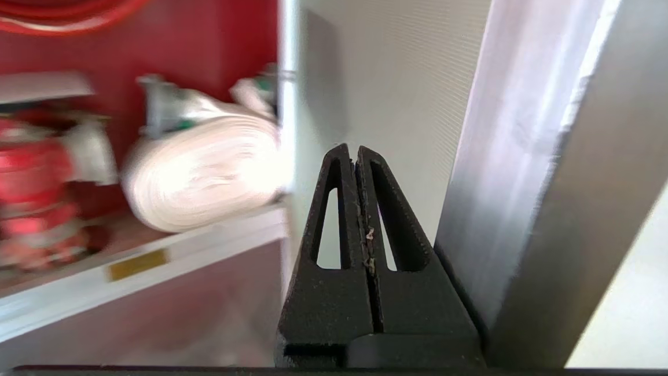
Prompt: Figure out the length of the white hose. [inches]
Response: 10.8 inches

